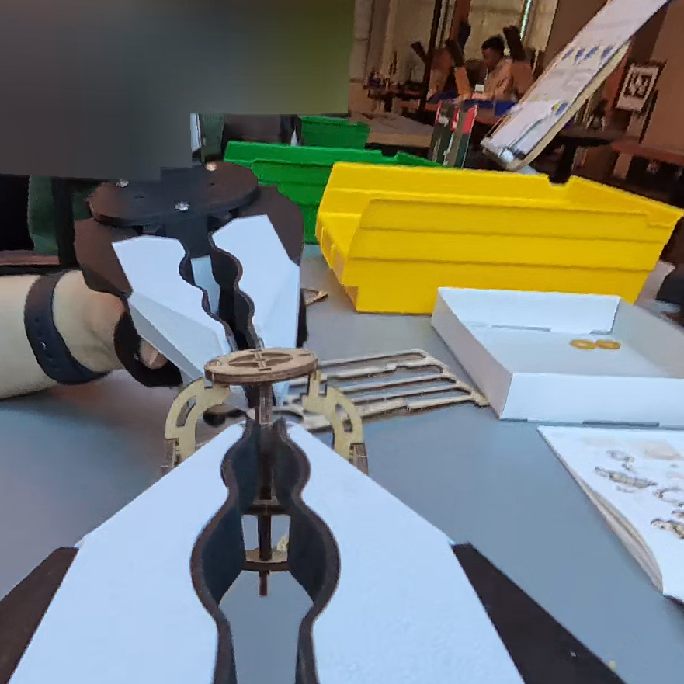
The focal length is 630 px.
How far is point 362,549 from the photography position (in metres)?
0.09

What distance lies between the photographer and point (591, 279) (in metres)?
0.63

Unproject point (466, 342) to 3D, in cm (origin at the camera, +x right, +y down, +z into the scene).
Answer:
(9.1, 0.6, 49.5)

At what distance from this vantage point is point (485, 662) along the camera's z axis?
0.236ft

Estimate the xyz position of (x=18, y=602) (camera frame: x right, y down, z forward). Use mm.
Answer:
(-44, 35, 75)

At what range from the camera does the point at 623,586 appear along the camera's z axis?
279 mm

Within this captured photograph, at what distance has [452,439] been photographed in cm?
39.5

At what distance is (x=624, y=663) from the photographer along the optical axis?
0.23 metres

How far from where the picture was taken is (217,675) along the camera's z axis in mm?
67

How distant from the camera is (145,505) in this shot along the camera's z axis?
0.10 meters

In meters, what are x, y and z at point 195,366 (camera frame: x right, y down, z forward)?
(-0.047, 0.009, 0.197)

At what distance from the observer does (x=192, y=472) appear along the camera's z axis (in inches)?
4.26

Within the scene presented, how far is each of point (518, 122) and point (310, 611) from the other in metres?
1.26
